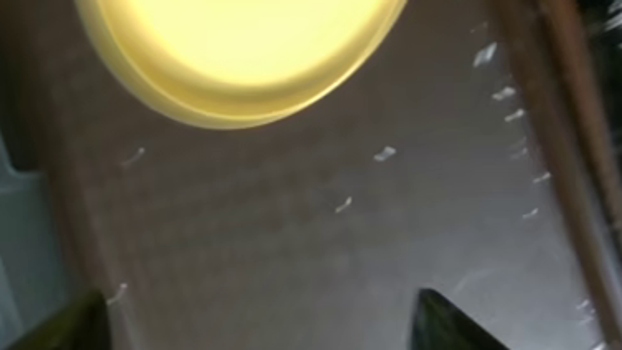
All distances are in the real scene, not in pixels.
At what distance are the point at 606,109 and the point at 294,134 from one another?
0.124m

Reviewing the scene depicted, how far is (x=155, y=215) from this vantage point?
0.296 m

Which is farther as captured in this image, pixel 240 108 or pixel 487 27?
pixel 240 108

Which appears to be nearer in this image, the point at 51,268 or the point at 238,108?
the point at 238,108

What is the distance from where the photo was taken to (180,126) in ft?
0.909

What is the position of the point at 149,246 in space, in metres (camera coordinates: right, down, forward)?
(-0.093, 0.041, 0.303)

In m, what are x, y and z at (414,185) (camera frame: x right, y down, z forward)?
(0.044, 0.004, 0.235)

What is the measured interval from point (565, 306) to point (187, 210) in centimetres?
18.0

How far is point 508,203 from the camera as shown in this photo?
222mm

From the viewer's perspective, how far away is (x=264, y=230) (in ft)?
0.885

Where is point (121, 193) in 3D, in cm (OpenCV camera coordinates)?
(-11.1, 1.1, 30.4)

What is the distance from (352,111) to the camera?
0.783 ft

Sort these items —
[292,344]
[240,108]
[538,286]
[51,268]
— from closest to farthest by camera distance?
[538,286] < [240,108] < [292,344] < [51,268]

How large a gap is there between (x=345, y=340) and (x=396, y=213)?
0.070 m

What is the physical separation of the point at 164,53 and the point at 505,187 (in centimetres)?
17.3

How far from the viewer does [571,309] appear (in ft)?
0.725

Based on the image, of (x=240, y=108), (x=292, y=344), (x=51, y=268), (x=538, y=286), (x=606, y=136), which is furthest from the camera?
(x=51, y=268)

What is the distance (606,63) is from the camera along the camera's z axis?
7.80 inches

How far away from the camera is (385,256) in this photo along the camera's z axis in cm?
24.8

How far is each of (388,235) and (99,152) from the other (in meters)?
0.173

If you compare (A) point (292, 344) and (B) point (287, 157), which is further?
(A) point (292, 344)

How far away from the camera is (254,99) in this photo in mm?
251

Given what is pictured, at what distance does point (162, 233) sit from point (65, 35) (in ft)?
0.425
